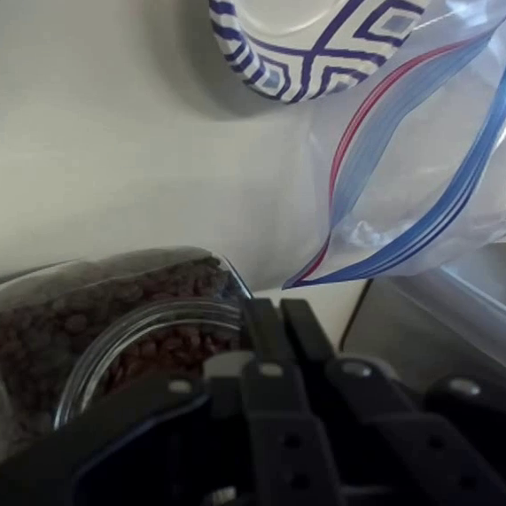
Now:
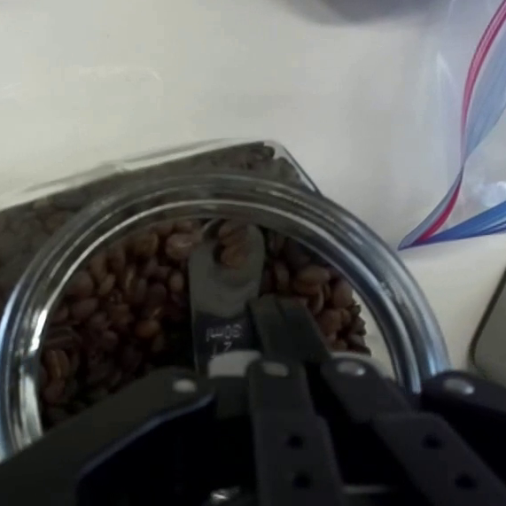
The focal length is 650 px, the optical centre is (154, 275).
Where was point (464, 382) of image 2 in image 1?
on the gripper
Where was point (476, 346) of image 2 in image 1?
[344, 344]
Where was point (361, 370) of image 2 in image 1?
on the gripper
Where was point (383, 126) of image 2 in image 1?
[268, 190]
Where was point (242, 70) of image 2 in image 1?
[155, 161]
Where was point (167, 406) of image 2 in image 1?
on the gripper
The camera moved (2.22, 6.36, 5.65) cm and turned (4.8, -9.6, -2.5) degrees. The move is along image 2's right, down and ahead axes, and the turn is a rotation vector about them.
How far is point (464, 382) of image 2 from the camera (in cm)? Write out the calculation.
In image 1: it moves with the camera, so can't triangulate
Estimated depth ≈ 12.2 cm
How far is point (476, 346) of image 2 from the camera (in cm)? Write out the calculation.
In image 1: (344, 344)
Lens distortion: small
Corrected for the turn = (344, 344) rotated by (-4.8, 9.6, 2.5) degrees = (468, 418)
Parallax in y = 418 − 346 = 72 px
Pixels from centre = 418 − 275 = 143 px
Depth = (focal length × move down − pixels from centre × move ahead) ÷ parallax = (650 × 6.36 − 143 × 5.65) ÷ 72 = (4134 − 807.95) ÷ 72 = 3326.05 ÷ 72 = 46.2 cm
